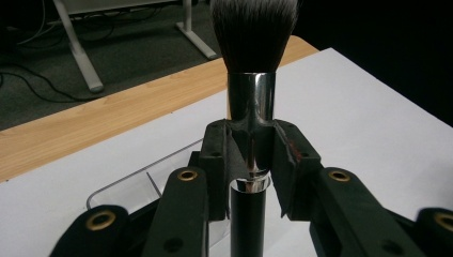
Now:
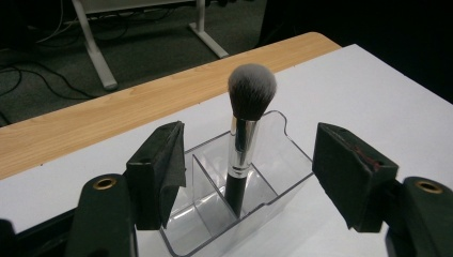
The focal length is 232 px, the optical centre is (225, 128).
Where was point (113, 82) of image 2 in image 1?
[99, 85]
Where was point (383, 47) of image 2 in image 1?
[362, 48]
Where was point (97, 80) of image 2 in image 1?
[83, 83]
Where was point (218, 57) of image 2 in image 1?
[206, 57]
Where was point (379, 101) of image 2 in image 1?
[351, 105]
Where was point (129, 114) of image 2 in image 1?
[102, 124]
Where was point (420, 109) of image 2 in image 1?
[389, 113]
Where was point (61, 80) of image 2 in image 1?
[45, 83]
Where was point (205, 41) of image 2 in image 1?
[193, 41]
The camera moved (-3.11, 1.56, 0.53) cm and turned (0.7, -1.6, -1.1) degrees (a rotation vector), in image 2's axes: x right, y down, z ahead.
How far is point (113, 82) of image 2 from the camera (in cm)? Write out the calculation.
Same point in image 1: (99, 85)
Lens distortion: small
With the camera's turn undone = (99, 85) rotated by (-0.7, 1.6, 1.1) degrees = (108, 86)
Shift in x = 108 - 113 = -5 px, too small to triangulate
Depth ≈ 126.6 cm
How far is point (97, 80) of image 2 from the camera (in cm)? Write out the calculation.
Same point in image 1: (83, 83)
Lens distortion: small
With the camera's turn undone = (83, 83) rotated by (-0.7, 1.6, 1.1) degrees = (93, 84)
Shift in x = 93 - 97 = -4 px, too small to triangulate
Depth ≈ 132.4 cm
